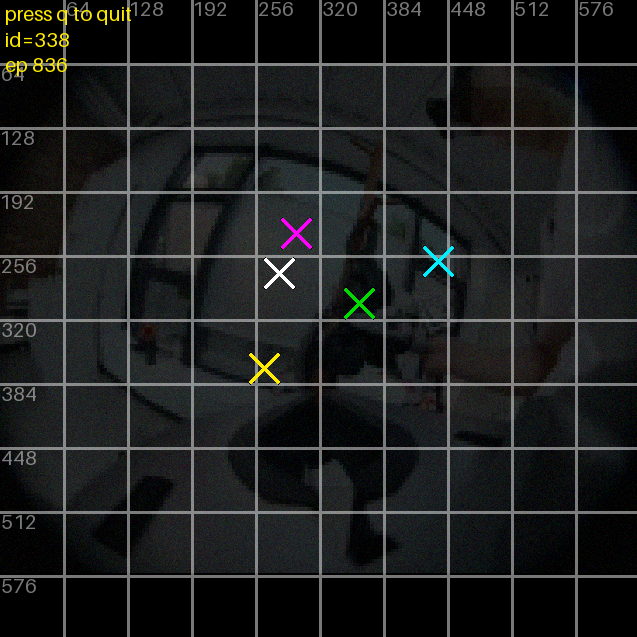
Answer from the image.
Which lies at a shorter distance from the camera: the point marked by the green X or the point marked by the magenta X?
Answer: the point marked by the green X
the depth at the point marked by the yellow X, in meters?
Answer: 1.252 meters
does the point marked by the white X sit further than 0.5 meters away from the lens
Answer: yes
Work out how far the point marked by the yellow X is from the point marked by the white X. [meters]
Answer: 0.821 meters
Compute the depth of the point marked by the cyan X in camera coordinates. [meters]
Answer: 1.378 meters
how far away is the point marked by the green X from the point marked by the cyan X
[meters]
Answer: 1.807 meters
